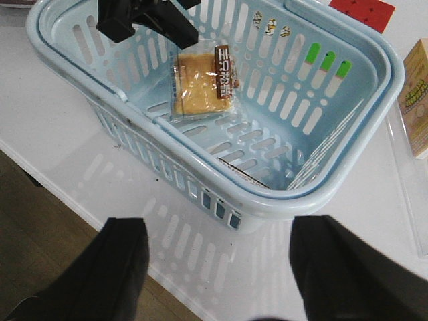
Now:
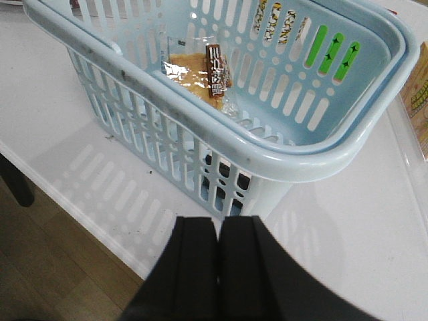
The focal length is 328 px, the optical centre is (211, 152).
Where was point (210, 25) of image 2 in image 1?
[208, 33]
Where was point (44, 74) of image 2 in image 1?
[51, 82]
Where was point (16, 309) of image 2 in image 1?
[40, 281]
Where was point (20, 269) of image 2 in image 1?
[40, 245]
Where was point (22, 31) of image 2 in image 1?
[25, 36]
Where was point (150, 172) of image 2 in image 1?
[157, 180]
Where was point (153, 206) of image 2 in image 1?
[161, 212]
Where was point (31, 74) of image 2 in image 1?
[38, 83]
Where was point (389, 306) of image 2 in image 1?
hidden
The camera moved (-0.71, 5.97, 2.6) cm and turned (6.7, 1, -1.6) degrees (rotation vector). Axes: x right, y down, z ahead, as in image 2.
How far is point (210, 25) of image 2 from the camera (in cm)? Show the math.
Match in image 1: (208, 33)
Lens distortion: small
Corrected for the turn = (208, 33) rotated by (-6.7, -1, 1.6) degrees = (205, 75)
Disparity in y = 75 - 25 = 50 px
Pixels from centre = 75 - 152 = -77 px
Depth = (focal length · move down - pixels from centre · move ahead) / disparity = (328 · 5.97 - (-77) · 2.6) / 50 = (1958.16 - (-200.2)) / 50 = 2158.36 / 50 = 43.2 cm
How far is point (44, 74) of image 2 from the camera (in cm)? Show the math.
Match in image 1: (51, 82)
Lens distortion: small
Corrected for the turn = (51, 82) rotated by (-6.7, -1, 1.6) degrees = (48, 116)
Disparity in y = 116 - 74 = 42 px
Pixels from centre = 116 - 152 = -36 px
Depth = (focal length · move down - pixels from centre · move ahead) / disparity = (328 · 5.97 - (-36) · 2.6) / 42 = (1958.16 - (-93.6)) / 42 = 2051.76 / 42 = 48.9 cm
